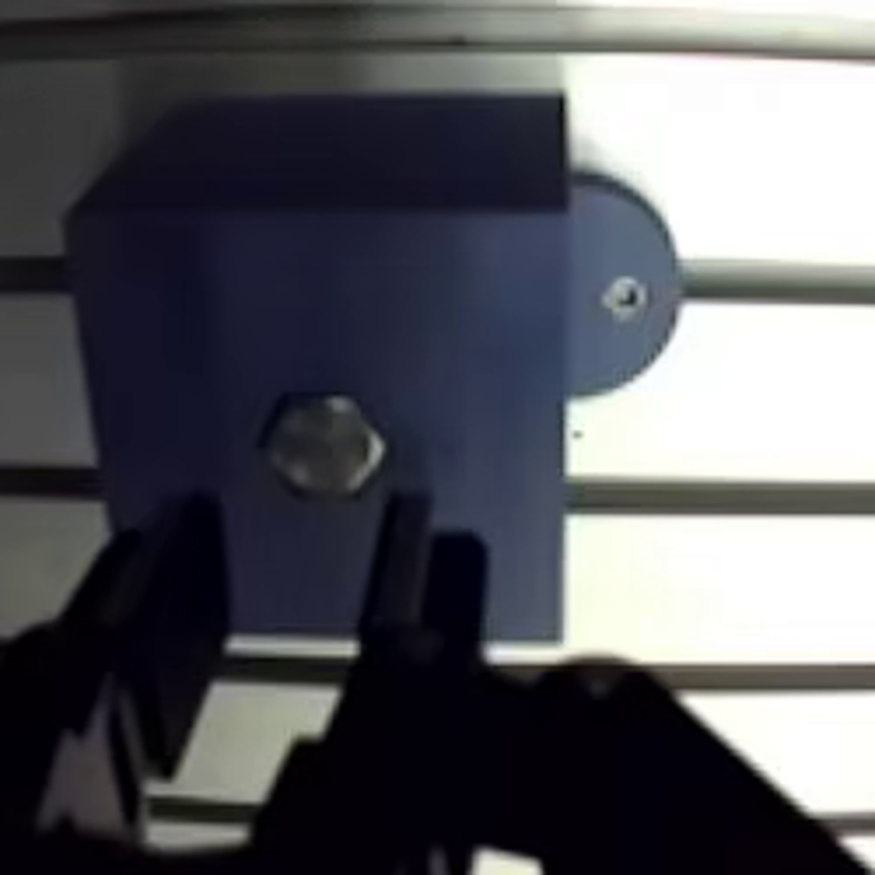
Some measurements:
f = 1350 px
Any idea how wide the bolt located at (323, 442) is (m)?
About 0.018 m.
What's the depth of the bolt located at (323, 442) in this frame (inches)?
About 7.9 in.
